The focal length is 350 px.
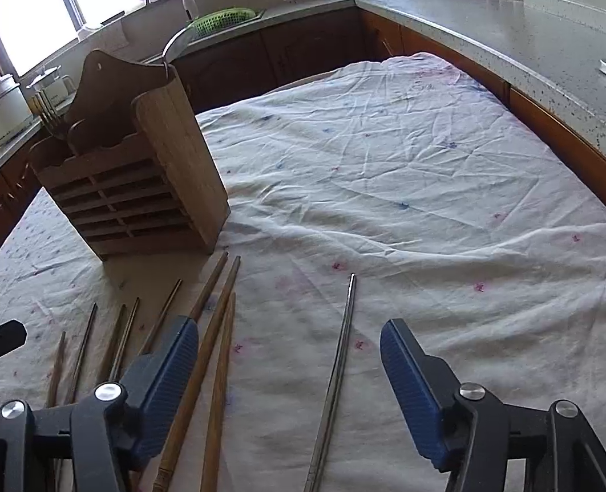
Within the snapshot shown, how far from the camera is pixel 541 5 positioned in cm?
49.2

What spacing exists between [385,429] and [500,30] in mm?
553

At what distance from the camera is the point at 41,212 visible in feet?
1.60

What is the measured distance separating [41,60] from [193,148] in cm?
228.5

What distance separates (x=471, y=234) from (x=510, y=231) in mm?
30

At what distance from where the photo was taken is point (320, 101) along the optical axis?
0.46 metres

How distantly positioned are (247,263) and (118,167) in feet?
0.41

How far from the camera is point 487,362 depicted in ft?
0.54

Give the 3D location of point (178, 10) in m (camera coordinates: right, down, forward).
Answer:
(-0.629, -1.205, 1.420)

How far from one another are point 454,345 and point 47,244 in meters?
0.49

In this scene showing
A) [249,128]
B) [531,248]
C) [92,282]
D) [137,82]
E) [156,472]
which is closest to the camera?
[156,472]

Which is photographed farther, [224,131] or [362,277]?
[224,131]

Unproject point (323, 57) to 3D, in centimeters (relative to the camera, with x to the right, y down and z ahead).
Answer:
(8.3, -69.4, 116.7)

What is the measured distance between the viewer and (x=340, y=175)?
0.32 m

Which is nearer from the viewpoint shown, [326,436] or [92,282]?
[326,436]

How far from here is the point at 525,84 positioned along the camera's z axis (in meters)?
0.30

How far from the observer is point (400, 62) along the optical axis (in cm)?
49.2

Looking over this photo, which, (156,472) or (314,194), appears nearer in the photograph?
(156,472)

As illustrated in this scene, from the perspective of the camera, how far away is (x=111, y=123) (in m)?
0.23

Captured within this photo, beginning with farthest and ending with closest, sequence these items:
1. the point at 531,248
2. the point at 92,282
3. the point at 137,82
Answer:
the point at 92,282, the point at 137,82, the point at 531,248

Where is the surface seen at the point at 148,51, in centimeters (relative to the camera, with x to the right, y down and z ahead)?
(-82.1, -104.2, 153.9)

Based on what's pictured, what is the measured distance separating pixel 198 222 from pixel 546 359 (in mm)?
263

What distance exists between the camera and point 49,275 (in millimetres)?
337
